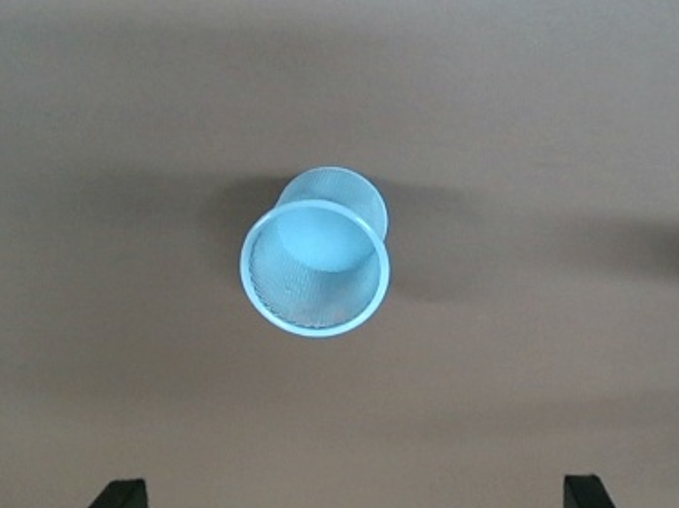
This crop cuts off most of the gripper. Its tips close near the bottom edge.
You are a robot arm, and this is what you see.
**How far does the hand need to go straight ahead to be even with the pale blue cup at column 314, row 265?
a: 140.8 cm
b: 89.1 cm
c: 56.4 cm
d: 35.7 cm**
d

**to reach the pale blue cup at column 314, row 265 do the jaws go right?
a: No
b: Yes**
a

